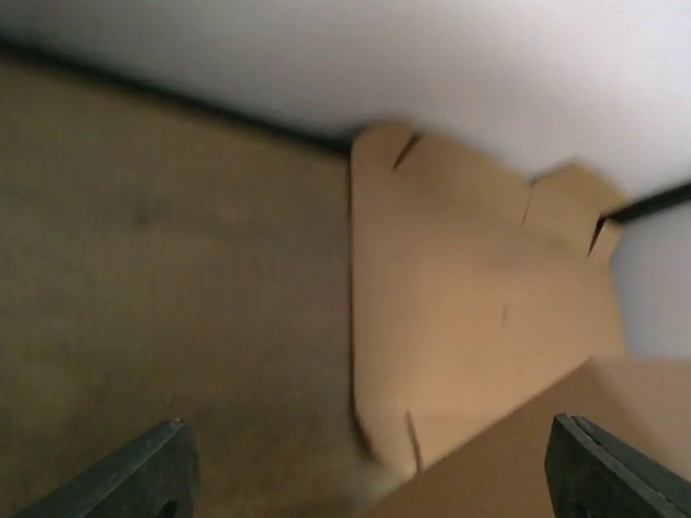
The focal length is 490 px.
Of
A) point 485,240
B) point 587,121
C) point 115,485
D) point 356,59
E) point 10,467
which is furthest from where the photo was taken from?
point 485,240

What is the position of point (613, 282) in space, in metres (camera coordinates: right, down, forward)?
(0.466, 0.041, 0.830)

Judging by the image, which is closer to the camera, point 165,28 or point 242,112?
point 165,28

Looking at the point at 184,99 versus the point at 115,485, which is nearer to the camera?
the point at 115,485

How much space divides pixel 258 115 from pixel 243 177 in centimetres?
8.3

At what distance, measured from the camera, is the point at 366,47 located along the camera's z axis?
0.38 meters

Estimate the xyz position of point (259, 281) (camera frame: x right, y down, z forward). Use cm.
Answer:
(-6.6, 1.7, 38.4)

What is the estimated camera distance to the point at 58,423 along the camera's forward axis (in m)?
0.28

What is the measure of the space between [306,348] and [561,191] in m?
0.48

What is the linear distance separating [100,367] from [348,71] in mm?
289

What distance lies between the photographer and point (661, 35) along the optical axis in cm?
39.6

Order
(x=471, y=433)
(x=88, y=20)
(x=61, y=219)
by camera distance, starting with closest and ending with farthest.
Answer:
(x=61, y=219), (x=88, y=20), (x=471, y=433)

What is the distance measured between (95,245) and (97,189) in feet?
0.13

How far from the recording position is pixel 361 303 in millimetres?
439

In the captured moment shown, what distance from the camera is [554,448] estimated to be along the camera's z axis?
0.292 feet

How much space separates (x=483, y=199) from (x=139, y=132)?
39.6cm

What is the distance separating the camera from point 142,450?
7.8cm

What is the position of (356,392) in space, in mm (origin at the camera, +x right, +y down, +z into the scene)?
(10, 110, 404)

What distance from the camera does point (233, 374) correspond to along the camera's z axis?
34.8 centimetres

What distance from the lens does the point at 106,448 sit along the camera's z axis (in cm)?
28.7

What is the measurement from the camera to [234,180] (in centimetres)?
39.7

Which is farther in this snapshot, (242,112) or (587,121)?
(587,121)

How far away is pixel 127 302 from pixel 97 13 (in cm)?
19.2
